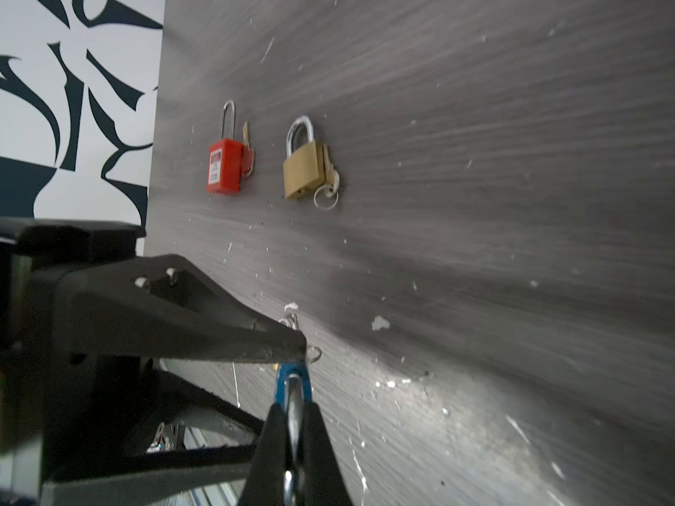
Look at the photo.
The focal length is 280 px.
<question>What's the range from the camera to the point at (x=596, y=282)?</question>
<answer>4.2 in</answer>
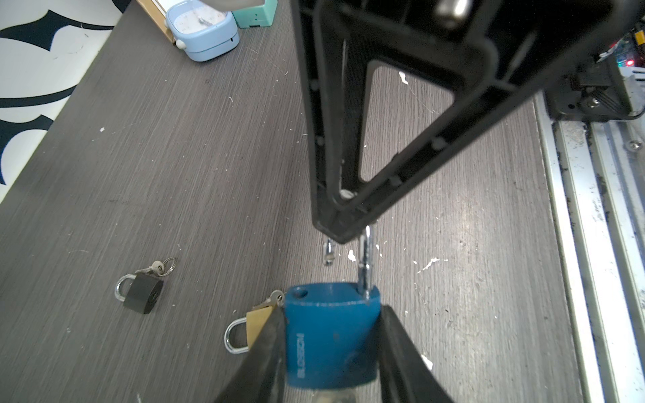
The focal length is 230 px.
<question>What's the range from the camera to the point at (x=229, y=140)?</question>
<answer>12.2 in</answer>
